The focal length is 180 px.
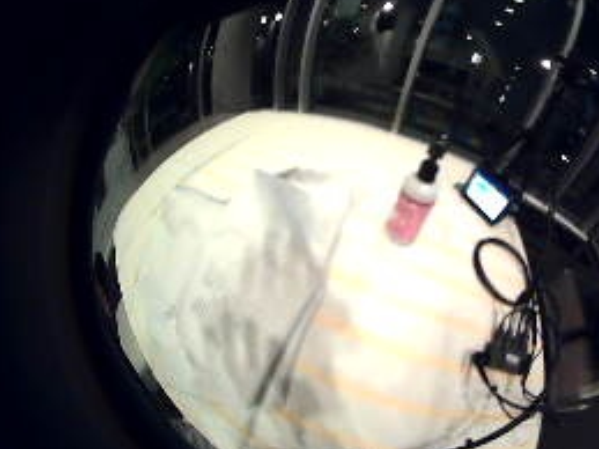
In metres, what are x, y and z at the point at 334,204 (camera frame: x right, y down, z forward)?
(0.063, -0.037, 0.326)

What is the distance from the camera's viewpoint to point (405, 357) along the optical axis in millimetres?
148

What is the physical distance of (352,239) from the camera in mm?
281

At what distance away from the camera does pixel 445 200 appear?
303 millimetres

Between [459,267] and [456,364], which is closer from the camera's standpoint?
[456,364]

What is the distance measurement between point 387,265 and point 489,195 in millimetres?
303

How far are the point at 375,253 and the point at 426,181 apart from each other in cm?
13.6

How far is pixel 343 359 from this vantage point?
0.551ft

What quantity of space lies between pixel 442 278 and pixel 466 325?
0.273 feet

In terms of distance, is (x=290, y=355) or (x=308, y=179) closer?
(x=290, y=355)

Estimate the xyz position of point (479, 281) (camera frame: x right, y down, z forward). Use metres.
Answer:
(0.287, 0.099, 0.174)

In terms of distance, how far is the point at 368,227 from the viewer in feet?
0.950

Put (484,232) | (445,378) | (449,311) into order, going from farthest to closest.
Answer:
(484,232), (449,311), (445,378)

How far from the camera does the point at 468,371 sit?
102 millimetres

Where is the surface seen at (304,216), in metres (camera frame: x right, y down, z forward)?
(0.007, -0.013, 0.294)

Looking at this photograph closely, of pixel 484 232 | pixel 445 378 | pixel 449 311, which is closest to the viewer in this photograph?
pixel 445 378

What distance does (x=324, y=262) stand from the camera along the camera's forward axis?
0.256 meters

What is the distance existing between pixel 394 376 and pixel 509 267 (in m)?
0.315

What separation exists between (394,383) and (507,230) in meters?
0.437

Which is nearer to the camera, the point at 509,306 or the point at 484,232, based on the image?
the point at 509,306

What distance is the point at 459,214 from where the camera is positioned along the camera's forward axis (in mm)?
270

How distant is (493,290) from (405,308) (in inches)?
6.71

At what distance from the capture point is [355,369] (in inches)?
6.18
